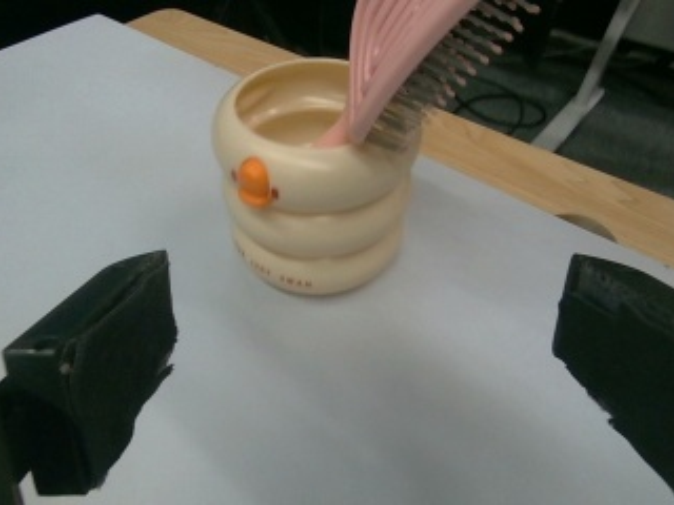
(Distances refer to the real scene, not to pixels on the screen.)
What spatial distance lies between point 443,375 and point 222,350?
4.51 inches

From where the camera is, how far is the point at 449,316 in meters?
0.257

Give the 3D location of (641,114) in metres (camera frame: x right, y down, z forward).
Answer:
(0.995, -0.452, 1.531)

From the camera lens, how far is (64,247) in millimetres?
281

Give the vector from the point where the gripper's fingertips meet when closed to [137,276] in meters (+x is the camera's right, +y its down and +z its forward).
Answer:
(-0.038, -0.002, -0.036)

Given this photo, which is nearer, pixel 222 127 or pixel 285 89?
pixel 222 127

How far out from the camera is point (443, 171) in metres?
0.339

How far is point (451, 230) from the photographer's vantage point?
300 millimetres

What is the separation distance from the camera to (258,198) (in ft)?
0.659

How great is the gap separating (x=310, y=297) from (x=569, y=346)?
18.4 cm

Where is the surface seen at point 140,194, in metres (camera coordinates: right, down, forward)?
(-0.138, -0.041, 0.315)

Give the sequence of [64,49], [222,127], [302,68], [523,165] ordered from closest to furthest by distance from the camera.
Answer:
[222,127] → [302,68] → [523,165] → [64,49]

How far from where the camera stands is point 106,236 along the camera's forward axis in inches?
11.35

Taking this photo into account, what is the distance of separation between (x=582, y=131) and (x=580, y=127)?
24mm

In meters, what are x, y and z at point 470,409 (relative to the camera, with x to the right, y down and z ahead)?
(0.064, 0.075, 0.223)

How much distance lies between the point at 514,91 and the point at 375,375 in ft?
5.405

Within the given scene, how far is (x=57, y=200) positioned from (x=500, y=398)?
0.306 metres

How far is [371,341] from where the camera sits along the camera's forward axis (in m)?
0.245

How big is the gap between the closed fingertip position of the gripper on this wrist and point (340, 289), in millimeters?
141

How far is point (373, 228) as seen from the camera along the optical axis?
22.9 cm

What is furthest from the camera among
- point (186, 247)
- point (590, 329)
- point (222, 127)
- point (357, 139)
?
point (186, 247)

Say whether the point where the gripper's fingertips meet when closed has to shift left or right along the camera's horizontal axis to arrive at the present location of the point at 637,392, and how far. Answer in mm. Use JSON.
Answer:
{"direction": "right", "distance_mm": 43}

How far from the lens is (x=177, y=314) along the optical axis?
252 mm

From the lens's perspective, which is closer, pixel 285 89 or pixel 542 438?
pixel 542 438

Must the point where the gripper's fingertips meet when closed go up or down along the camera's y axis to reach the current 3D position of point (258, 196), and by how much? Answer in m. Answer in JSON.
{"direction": "up", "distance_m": 0.031}

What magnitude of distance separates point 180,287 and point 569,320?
22.3 cm

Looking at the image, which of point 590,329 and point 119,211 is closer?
point 590,329
